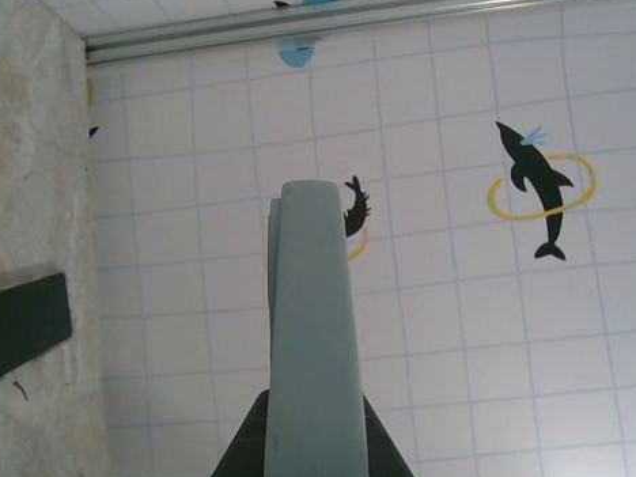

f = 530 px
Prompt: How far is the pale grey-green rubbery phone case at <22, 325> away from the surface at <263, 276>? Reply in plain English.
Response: The distance is about 12.0 in.

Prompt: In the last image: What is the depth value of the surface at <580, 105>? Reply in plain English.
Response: The surface at <580, 105> sits about 26.9 in away.

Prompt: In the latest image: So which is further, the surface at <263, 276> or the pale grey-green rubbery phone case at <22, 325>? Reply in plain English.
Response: The surface at <263, 276>, I'd say.

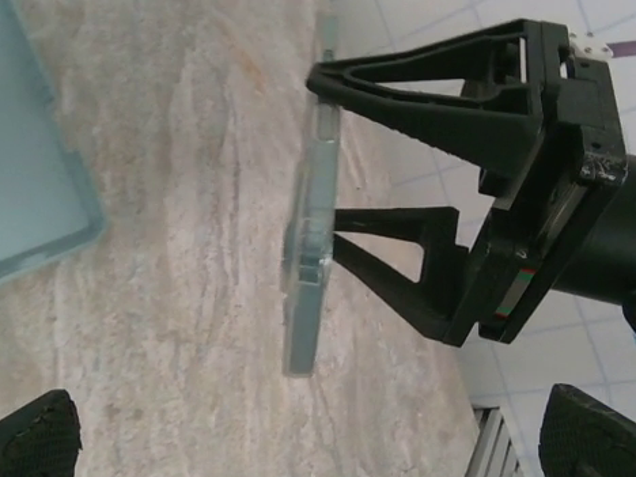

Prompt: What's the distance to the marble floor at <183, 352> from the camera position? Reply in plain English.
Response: Roughly 10.3 in from the viewpoint.

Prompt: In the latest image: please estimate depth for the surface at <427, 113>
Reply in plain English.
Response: It's roughly 6.4 in from the lens.

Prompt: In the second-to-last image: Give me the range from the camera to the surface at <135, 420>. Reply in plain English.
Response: Estimated at 27.4 in.

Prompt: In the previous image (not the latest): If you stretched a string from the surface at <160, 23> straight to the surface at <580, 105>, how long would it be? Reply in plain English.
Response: Looks like 21.9 in.

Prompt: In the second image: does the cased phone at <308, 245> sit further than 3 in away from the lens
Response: Yes.

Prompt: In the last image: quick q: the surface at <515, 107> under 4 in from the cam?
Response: No.

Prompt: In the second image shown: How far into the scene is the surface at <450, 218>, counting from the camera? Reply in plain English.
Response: Approximately 10.2 in.

